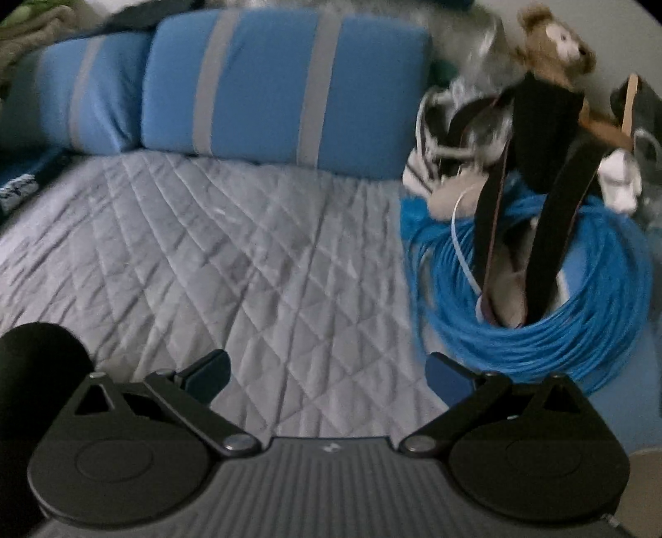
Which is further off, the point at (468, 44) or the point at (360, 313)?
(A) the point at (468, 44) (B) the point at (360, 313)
A

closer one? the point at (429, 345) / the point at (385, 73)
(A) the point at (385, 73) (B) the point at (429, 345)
B

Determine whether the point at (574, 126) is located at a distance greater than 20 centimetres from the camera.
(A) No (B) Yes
B

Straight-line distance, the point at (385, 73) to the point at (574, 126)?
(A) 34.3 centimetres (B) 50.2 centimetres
A

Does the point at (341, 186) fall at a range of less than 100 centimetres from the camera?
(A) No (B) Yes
B

